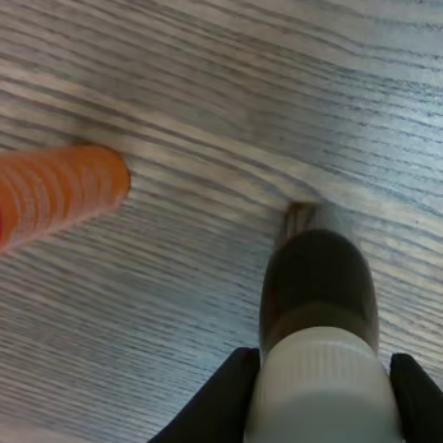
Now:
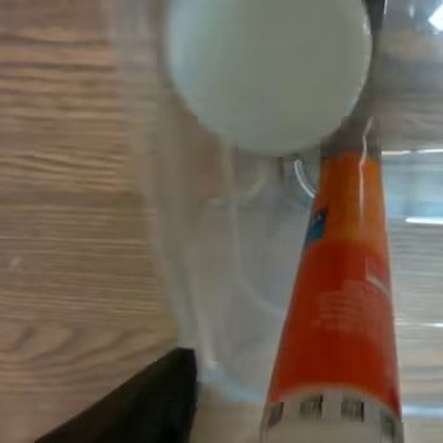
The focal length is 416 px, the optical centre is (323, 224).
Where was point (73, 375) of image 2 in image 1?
out of view
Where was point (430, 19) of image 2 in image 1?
out of view
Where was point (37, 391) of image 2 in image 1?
out of view
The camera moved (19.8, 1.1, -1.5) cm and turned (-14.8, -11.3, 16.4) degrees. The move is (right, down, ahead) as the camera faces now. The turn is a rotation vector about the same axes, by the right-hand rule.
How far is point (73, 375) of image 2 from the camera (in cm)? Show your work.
In image 1: out of view, so can't triangulate
Depth by eye ~ 26.9 cm
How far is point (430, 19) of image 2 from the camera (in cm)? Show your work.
In image 1: out of view, so can't triangulate
Depth by eye ~ 15.6 cm
